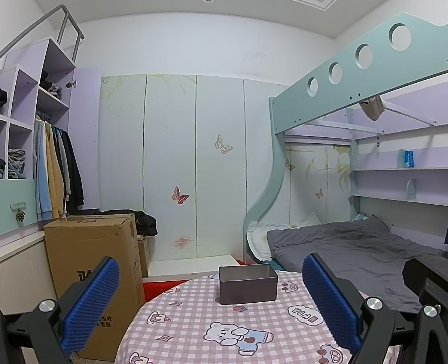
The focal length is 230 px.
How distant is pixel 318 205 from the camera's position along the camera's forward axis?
6.399 ft

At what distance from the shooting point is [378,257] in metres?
1.079

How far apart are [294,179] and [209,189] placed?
72.3 centimetres

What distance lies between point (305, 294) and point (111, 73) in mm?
1931

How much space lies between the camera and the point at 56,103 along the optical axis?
48.48 inches

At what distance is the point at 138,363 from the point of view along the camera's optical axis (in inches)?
11.00

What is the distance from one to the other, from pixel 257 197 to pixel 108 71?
1.597 meters

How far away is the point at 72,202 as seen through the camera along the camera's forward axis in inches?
50.16

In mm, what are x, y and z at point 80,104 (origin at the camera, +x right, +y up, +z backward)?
(-1058, 591, -1429)

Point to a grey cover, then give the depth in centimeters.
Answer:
(359,252), 122.0 centimeters

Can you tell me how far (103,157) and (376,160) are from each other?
7.445 ft

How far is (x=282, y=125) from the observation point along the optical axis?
1.678 meters

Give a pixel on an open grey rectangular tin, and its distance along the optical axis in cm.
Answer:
(247, 283), 50.6 cm

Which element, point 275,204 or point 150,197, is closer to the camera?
point 150,197

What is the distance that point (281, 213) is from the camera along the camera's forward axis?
186.9 centimetres

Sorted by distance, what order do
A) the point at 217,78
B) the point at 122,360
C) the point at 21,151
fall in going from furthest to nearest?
the point at 217,78, the point at 21,151, the point at 122,360

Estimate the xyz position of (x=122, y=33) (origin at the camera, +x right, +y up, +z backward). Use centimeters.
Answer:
(-86.4, 131.9, -158.7)

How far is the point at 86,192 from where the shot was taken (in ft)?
4.749

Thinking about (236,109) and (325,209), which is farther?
(325,209)

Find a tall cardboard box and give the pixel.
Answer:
[93, 259]
